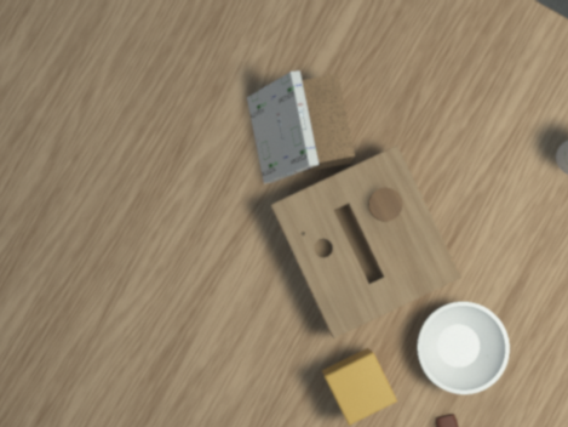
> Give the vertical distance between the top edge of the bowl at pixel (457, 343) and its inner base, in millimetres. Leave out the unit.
24
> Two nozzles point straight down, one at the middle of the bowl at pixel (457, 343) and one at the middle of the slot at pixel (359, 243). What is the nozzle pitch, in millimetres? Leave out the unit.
140
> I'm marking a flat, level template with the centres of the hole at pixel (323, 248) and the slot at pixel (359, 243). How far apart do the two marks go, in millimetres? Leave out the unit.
34
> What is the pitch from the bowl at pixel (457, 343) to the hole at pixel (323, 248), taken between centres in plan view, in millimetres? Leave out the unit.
163
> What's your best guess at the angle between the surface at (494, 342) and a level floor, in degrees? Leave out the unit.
50
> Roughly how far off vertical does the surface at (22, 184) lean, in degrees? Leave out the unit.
90
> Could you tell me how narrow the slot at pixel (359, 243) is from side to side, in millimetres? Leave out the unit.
16
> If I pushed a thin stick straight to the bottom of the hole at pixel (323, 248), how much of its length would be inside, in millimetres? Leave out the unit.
15
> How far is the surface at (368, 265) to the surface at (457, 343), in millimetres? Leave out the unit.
117
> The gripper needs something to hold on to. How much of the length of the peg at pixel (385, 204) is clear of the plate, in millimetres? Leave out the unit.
7
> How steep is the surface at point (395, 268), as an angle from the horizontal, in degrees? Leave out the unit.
0
